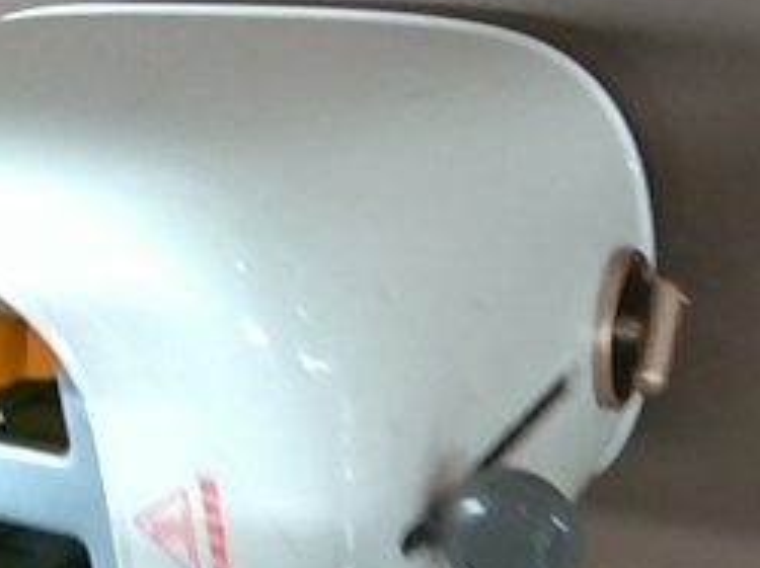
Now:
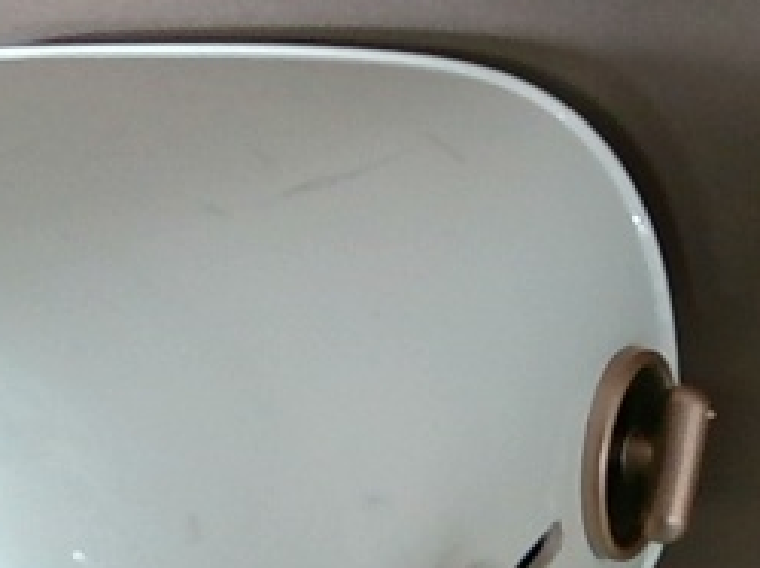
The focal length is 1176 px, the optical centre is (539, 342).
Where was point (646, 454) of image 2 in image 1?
[635, 329]
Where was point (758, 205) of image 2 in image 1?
[718, 150]
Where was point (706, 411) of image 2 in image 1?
[682, 297]
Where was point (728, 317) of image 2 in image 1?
[690, 240]
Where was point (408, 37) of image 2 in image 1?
[443, 10]
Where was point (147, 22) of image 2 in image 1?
out of view
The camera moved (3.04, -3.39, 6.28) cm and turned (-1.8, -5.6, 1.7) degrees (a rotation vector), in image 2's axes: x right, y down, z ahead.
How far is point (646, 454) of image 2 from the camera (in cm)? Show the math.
In image 1: (635, 329)
Lens distortion: small
Corrected for the turn = (635, 329) rotated by (1.8, 5.6, -1.7) degrees = (751, 287)
Disparity in y = 287 - 454 = -167 px
Pixels from centre = 287 - 342 = -55 px
Depth = (focal length * move down - pixels from centre * move ahead) / disparity = (1176 * (-3.39) - (-55) * 6.28) / (-167) = (-3986.64 - (-345.4)) / (-167) = -3641.24 / (-167) = 21.8 cm
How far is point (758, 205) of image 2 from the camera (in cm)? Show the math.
In image 1: (718, 150)
Lens distortion: small
Corrected for the turn = (718, 150) rotated by (1.8, 5.6, -1.7) degrees = (833, 101)
Disparity in y = 101 - 205 = -104 px
Pixels from centre = 101 - 342 = -241 px
Depth = (focal length * move down - pixels from centre * move ahead) / disparity = (1176 * (-3.39) - (-241) * 6.28) / (-104) = (-3986.64 - (-1513.48)) / (-104) = -2473.16 / (-104) = 23.8 cm
